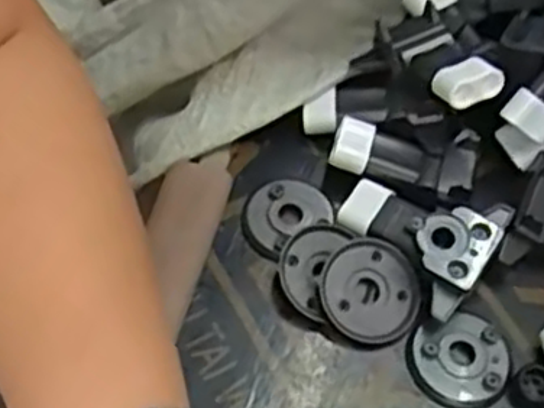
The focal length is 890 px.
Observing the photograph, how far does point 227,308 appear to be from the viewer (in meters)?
0.38

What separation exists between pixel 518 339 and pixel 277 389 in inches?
4.15

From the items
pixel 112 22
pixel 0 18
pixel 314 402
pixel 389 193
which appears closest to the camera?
pixel 0 18

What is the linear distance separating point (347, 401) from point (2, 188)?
0.17m

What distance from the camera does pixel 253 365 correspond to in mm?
369

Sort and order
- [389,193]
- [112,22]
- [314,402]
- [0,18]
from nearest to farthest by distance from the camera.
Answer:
[0,18], [314,402], [389,193], [112,22]

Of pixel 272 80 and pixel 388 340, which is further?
pixel 272 80

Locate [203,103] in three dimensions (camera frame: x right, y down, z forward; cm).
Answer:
(-3.3, -4.9, 42.7)

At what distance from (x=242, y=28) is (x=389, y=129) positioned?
0.272ft

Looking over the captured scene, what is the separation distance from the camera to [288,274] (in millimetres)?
387

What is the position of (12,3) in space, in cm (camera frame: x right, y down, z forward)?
(-9.7, -7.5, 32.3)

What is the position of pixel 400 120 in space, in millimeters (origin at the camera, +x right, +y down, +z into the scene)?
(59, -38, 415)

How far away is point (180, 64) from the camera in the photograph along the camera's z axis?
1.416 ft

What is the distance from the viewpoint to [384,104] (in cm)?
42.6

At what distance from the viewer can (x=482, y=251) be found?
377 mm

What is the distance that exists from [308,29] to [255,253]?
0.413ft

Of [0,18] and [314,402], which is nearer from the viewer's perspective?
[0,18]

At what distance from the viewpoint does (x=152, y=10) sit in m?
0.45

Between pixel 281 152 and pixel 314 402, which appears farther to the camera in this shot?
pixel 281 152

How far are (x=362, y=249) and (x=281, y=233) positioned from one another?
0.04 meters

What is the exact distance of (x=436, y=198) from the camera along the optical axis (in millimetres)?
407

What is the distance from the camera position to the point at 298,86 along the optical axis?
1.380ft

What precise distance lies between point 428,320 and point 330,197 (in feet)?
0.23
